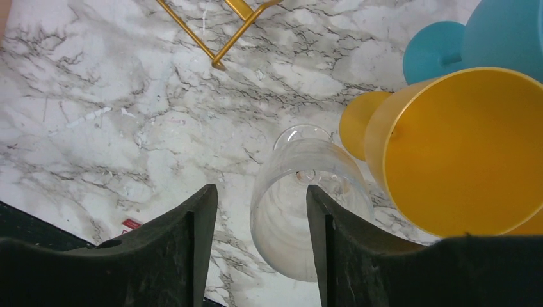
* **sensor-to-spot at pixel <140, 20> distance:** 29.1 cm
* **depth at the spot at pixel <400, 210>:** 13.7 cm
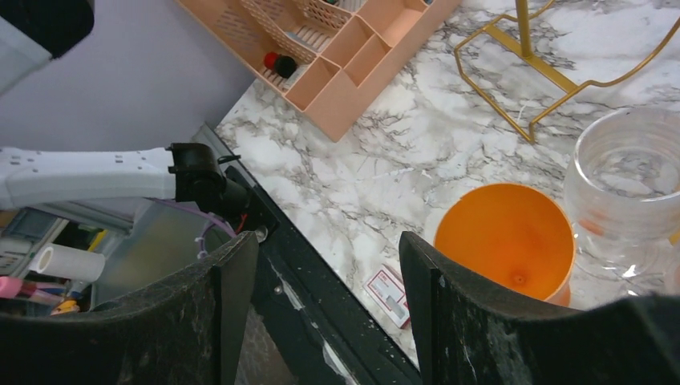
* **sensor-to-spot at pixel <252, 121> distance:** 70.4 cm
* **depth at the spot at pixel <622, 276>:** 30.8 cm
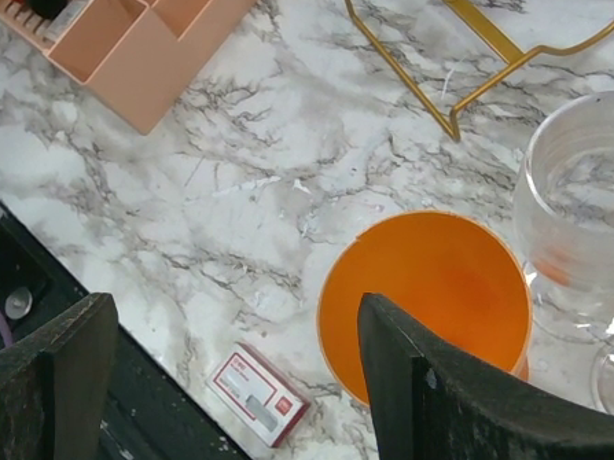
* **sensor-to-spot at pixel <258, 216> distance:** 46.9 cm
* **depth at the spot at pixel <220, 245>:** 47.1 cm
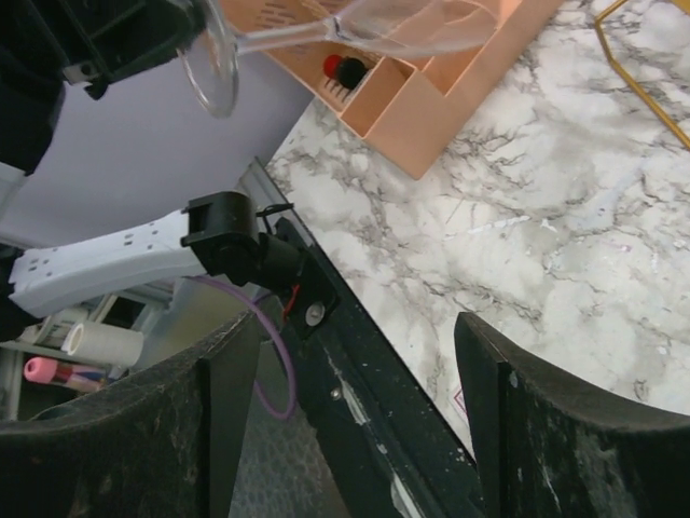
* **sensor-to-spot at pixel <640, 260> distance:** 31.4 cm
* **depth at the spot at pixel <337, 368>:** 49.1 cm
